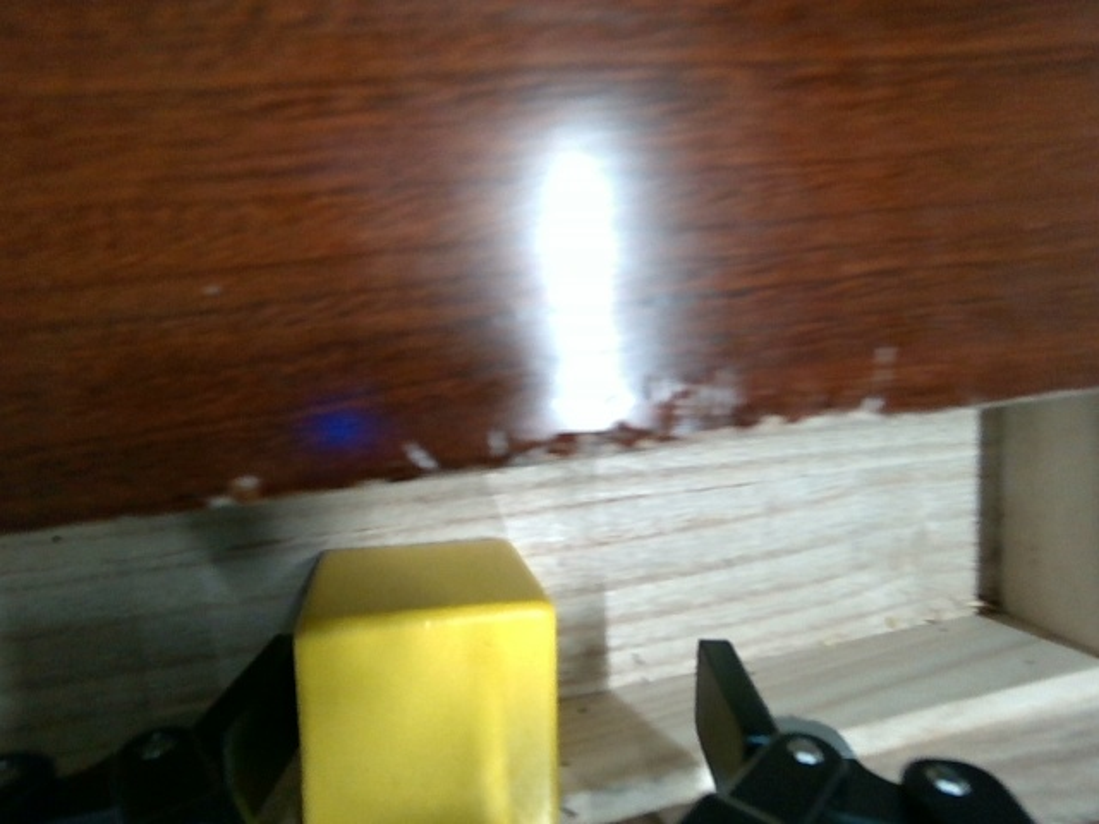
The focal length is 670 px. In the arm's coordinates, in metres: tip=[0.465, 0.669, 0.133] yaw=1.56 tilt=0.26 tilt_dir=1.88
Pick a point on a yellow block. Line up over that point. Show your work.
Yellow block: at (425, 644)
Spot straight below the gripper: (509, 656)
Error right in the picture ~ -0.023 m
Error up in the picture ~ 0.020 m
Picture right, in the arm's axes = (cos(yaw), sin(yaw)) = (cos(1.56), sin(1.56)) = (0.011, 1.000)
Picture up, in the arm's axes = (-sin(yaw), cos(yaw)) = (-1.000, 0.011)
Move = error right * picture right + error up * picture up = -0.023 * (0.011, 1.000) + 0.020 * (-1.000, 0.011) = (-0.020, -0.023) m
Target = tip + move = (0.465, 0.669) + (-0.020, -0.023) = (0.445, 0.646) m
Length of the move = sqrt((-0.020)**2 + (-0.023)**2) = 0.030 m
Lined up before moving (within 0.02 m)? 0.030 >= 0.02, so no
